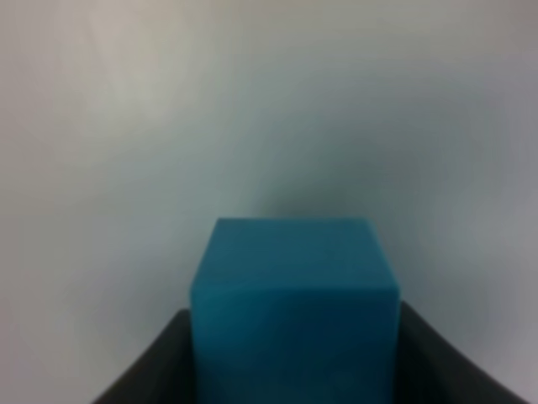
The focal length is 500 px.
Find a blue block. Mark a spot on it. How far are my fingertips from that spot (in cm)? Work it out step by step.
Where the fingertips would meet: pixel (286, 335), depth ≈ 12.0 cm
Blue block: pixel (296, 298), depth ≈ 9.8 cm
Ahead = object depth - fingertip depth = 9.8 - 12.0 = -2.2 cm
Right of the fingertips ≈ 0.1 cm
Down from the fingertips ≈ -1.3 cm
Distance = √(ahead² + right² + down²) = √((-2.2)² + 0.1² + (-1.3)²) = 2.6 cm
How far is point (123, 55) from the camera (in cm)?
18.8
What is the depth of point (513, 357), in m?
0.235
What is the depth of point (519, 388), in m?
0.238
